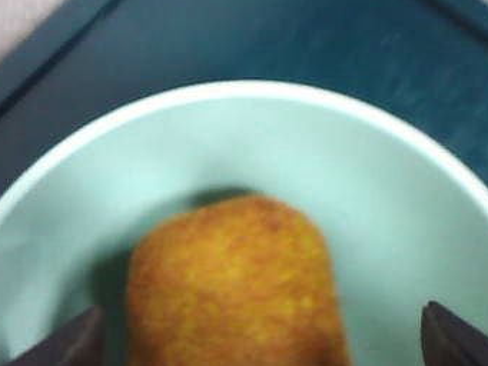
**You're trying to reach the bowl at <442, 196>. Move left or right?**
right

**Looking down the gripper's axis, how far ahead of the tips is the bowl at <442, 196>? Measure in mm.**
32 millimeters

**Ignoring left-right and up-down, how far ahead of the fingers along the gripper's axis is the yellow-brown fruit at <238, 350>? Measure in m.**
0.009 meters

